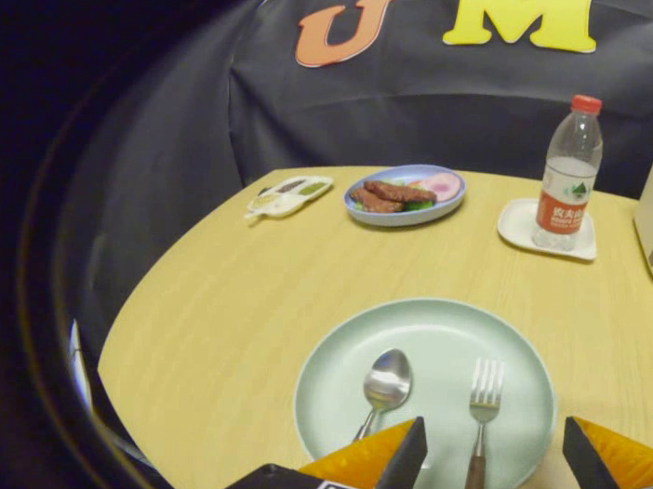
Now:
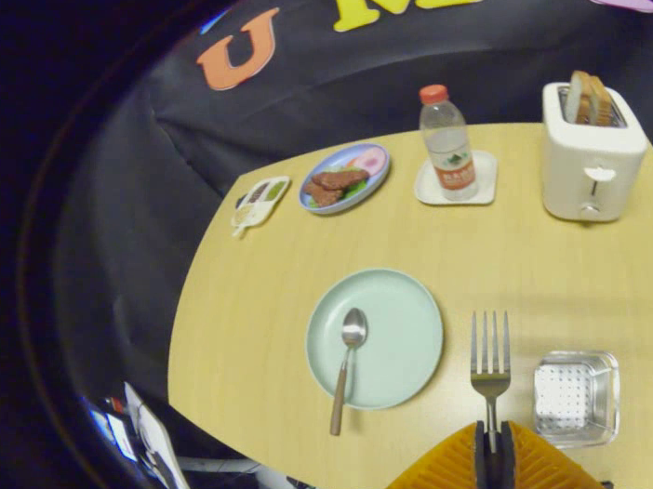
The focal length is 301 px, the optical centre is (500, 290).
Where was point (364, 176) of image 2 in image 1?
[431, 197]
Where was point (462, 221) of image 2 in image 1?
[552, 273]
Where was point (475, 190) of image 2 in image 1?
[572, 243]
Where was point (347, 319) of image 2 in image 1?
[382, 361]
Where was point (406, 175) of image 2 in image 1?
[482, 210]
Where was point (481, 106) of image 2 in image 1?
hidden
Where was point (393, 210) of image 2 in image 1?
[464, 242]
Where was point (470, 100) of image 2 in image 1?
hidden
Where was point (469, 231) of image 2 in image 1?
[567, 286]
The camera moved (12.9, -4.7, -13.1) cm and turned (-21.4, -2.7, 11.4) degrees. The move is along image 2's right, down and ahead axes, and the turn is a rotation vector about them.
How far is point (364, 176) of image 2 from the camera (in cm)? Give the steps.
In image 1: (431, 197)
Lens distortion: too large to triangulate
Estimated depth ≈ 49.6 cm
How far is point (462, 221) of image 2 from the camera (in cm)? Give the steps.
In image 1: (552, 273)
Lens distortion: too large to triangulate
Estimated depth ≈ 46.0 cm
